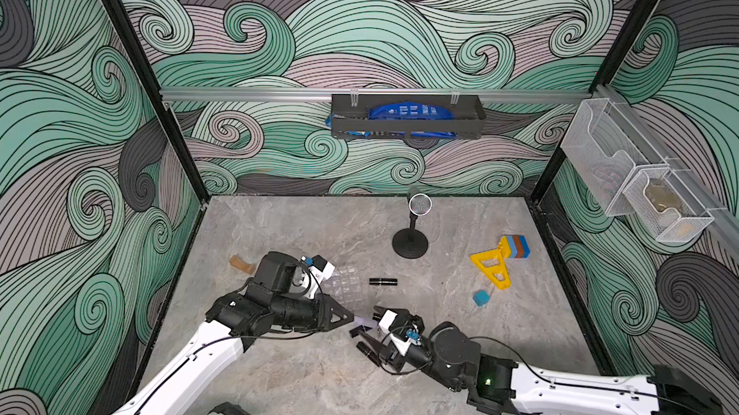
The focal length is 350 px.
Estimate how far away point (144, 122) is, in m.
0.942
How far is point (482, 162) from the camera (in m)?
1.188
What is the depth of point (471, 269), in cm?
104.5
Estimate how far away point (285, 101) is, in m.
1.012
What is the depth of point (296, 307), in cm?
63.1
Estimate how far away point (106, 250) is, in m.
0.790
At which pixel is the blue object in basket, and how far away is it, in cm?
(394, 111), 94.5 cm
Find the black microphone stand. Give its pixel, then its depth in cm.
(410, 243), 109.2 cm
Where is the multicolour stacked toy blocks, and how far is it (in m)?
(518, 247), 1.070 m
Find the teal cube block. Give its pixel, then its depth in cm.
(481, 298), 97.2 cm
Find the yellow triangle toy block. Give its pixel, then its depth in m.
(493, 262), 1.065 m
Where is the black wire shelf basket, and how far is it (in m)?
(358, 116), 0.959 m
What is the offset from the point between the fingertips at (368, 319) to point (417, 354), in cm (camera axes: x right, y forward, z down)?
8.5, -8.4, 3.9
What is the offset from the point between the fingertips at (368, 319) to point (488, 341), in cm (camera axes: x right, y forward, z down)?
20.0, -11.0, 0.7
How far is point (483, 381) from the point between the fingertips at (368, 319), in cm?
23.5
